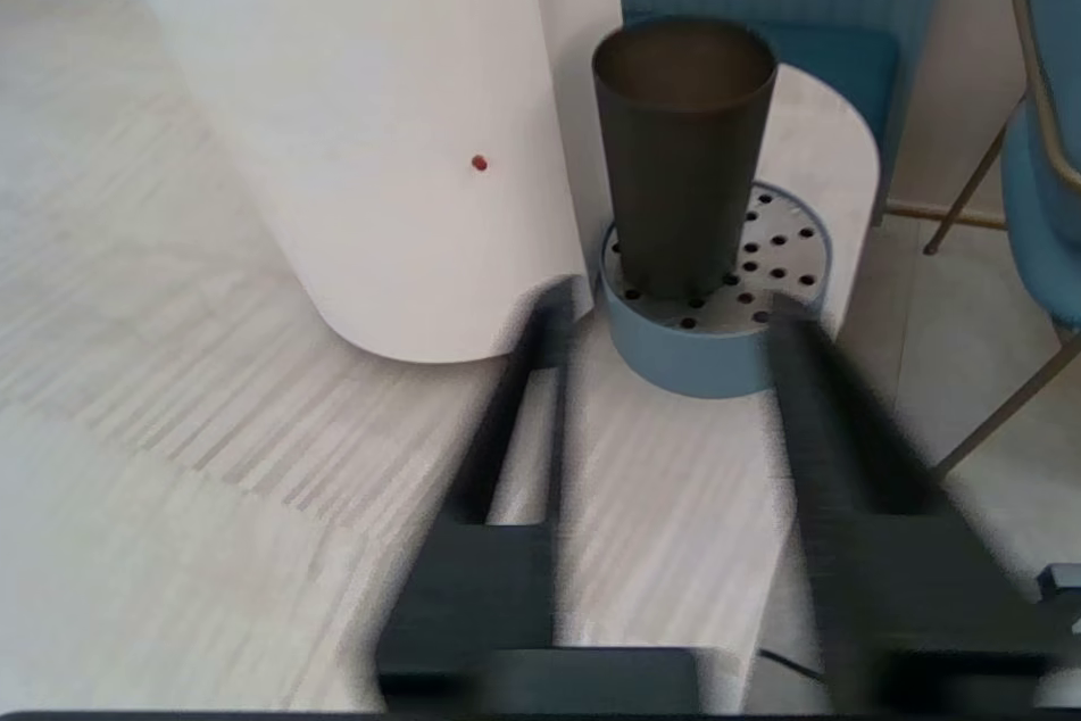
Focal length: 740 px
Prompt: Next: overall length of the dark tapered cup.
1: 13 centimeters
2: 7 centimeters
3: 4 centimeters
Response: 1

